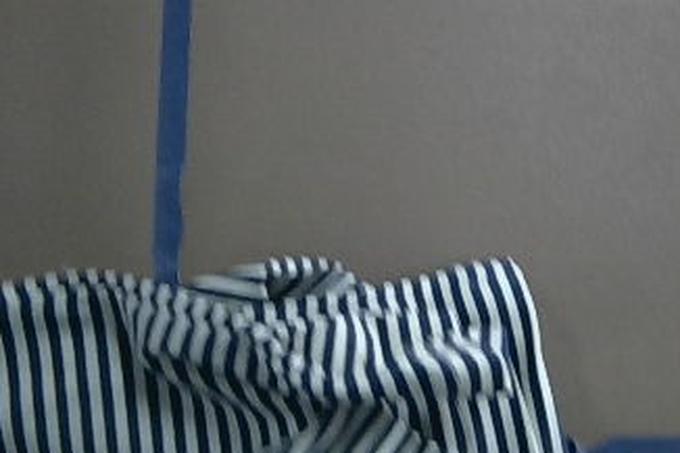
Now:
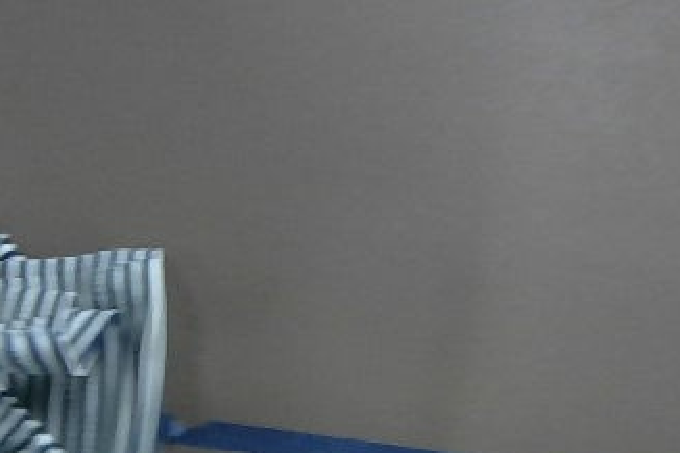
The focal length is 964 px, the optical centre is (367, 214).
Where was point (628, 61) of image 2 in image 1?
out of view
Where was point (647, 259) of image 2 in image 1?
out of view
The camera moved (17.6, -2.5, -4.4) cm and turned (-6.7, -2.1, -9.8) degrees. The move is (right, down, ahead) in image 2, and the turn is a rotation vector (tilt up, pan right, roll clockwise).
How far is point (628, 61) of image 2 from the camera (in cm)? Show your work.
In image 1: out of view, so can't triangulate
Depth by eye: about 37.7 cm
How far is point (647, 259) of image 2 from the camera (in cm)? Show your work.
In image 1: out of view, so can't triangulate
Depth by eye: about 36.2 cm
